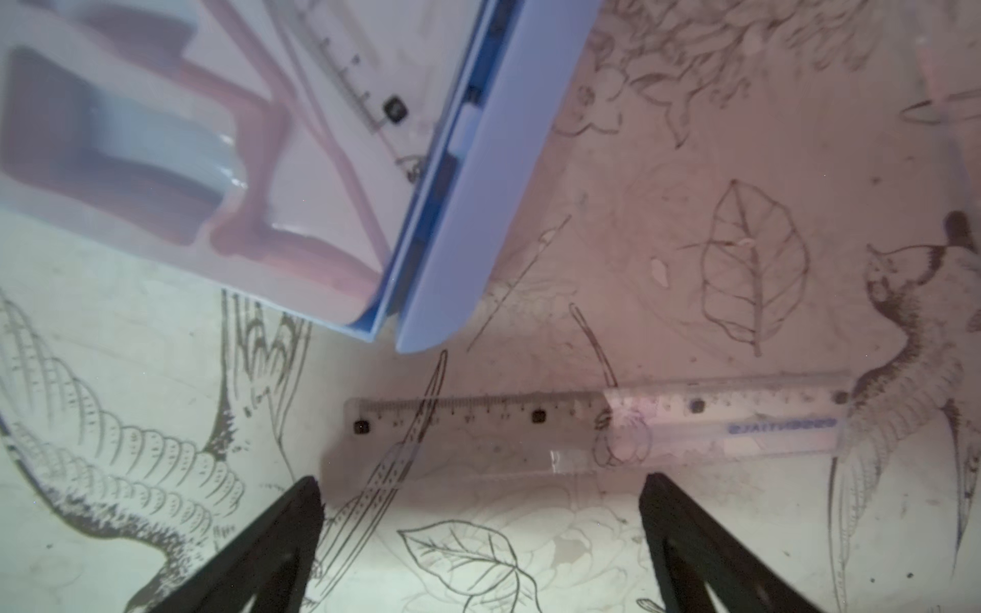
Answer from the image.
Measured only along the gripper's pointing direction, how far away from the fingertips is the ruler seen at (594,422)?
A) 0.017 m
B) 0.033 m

A

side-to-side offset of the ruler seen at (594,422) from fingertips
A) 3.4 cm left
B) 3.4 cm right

B

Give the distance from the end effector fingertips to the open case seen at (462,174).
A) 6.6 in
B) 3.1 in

B

